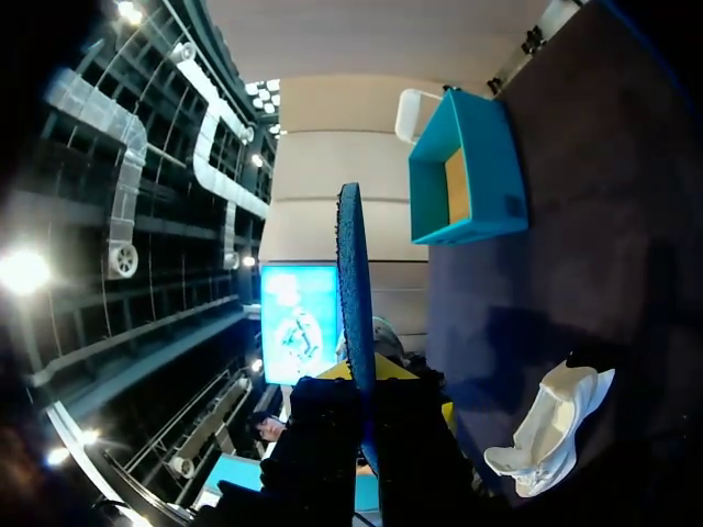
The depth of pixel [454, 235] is 1.6 ft.
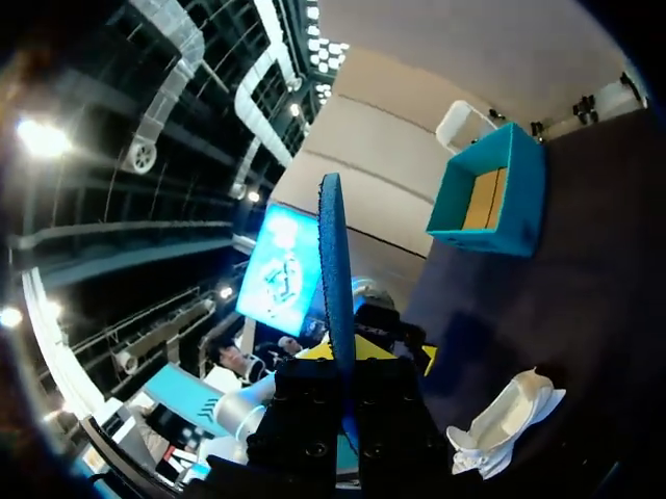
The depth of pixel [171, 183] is 9.7 ft.
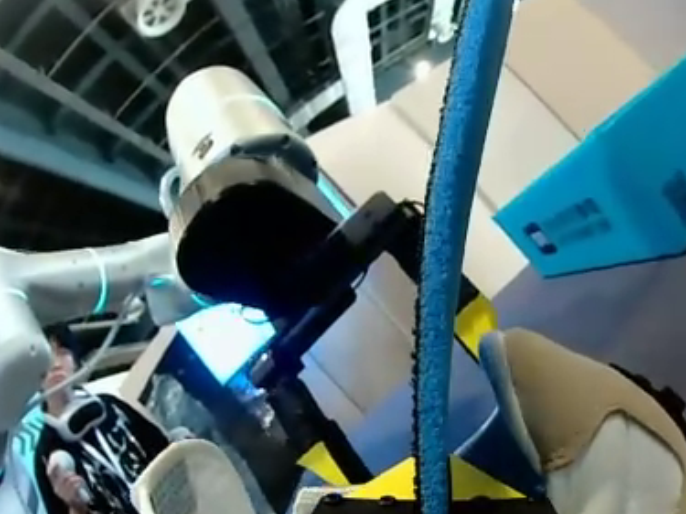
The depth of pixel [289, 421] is 0.6 ft.
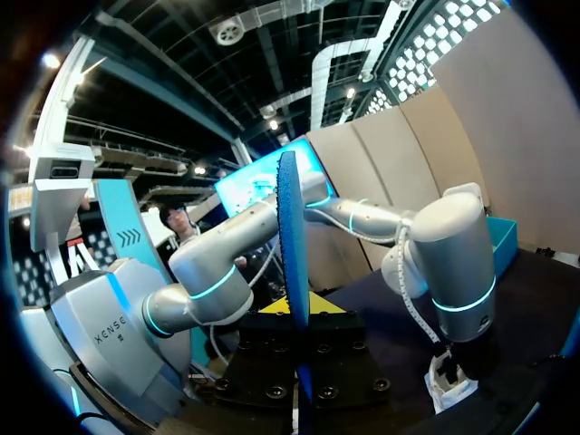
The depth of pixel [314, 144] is 6.2 ft.
